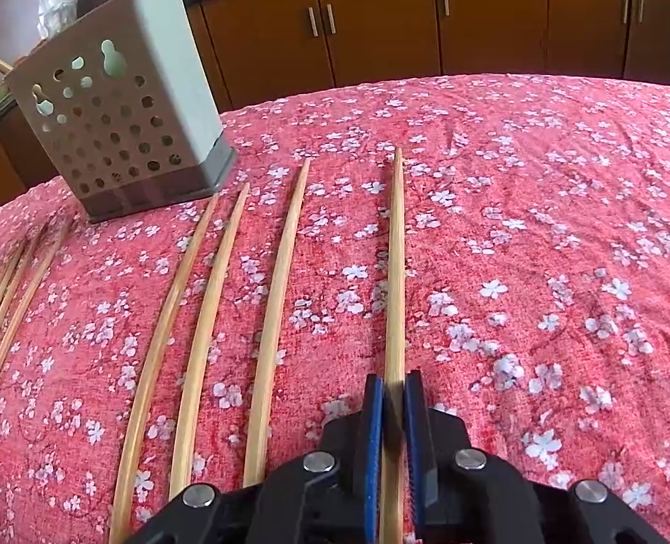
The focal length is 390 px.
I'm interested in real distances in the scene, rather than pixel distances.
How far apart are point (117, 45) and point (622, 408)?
0.291 meters

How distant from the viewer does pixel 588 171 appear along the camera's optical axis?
0.192m

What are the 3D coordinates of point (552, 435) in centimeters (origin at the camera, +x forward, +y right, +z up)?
(10.4, 6.9, -5.3)

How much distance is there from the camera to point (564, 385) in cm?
11.4

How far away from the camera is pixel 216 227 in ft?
0.726

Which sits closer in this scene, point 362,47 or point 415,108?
point 415,108

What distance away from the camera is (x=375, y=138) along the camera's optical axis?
25.3 cm

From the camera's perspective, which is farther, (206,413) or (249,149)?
(249,149)

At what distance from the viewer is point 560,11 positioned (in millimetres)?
1008

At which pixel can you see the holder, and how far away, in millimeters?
(124, 124), 209 millimeters

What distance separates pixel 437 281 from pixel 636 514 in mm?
123

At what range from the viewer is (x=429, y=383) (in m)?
0.129

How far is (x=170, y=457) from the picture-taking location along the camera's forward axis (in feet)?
0.425

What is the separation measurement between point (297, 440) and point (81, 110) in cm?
23.4

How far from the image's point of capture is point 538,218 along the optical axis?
17.4cm

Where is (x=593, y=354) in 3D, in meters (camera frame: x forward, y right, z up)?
(0.119, 0.095, -0.031)

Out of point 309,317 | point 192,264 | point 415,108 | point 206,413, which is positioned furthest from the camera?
point 415,108

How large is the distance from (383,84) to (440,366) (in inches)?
10.93
